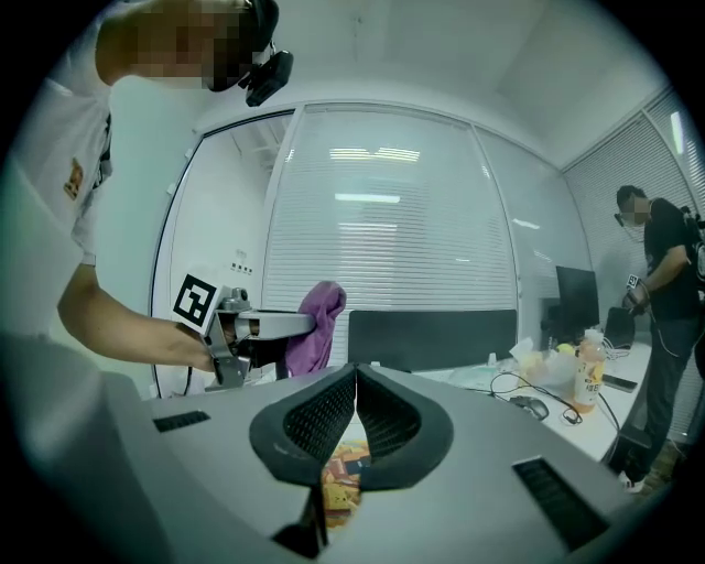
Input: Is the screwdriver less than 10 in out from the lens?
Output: Screwdriver not visible
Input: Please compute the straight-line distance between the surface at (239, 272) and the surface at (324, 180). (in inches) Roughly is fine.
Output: 77 in
